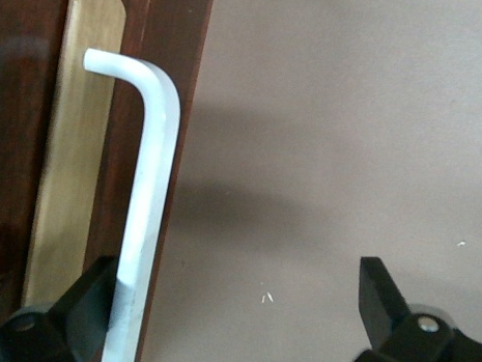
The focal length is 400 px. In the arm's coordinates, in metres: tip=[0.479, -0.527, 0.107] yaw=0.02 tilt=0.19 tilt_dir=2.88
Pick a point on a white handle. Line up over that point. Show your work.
White handle: at (144, 203)
Where the gripper would land: (283, 208)
Error right in the image ≈ -0.021 m
Error up in the image ≈ 0.038 m
Image right, in the arm's axes = (cos(yaw), sin(yaw)) = (cos(0.02), sin(0.02)) = (1.000, 0.020)
Image up, in the arm's axes = (-sin(yaw), cos(yaw)) = (-0.020, 1.000)
Move = error right × image right + error up × image up = -0.021 × (1.000, 0.020) + 0.038 × (-0.020, 1.000) = (-0.022, 0.038) m
Goal = tip + move = (0.479, -0.527) + (-0.022, 0.038) = (0.457, -0.489) m
Length of the move = √((-0.022)² + 0.038²) = 0.044 m
Lined up to begin with (within 0.02 m)? 0.044 ≥ 0.02, so no
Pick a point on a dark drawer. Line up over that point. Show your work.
Dark drawer: at (60, 173)
Where the gripper would land: (283, 208)
Error right in the image ≈ -0.058 m
Error up in the image ≈ 0.046 m
Image right, in the arm's axes = (cos(yaw), sin(yaw)) = (cos(0.02), sin(0.02)) = (1.000, 0.020)
Image up, in the arm's axes = (-sin(yaw), cos(yaw)) = (-0.020, 1.000)
Move = error right × image right + error up × image up = -0.058 × (1.000, 0.020) + 0.046 × (-0.020, 1.000) = (-0.059, 0.045) m
Goal = tip + move = (0.479, -0.527) + (-0.059, 0.045) = (0.420, -0.482) m
Length of the move = √((-0.059)² + 0.045²) = 0.074 m
Lined up to begin with (within 0.02 m)? 0.074 ≥ 0.02, so no
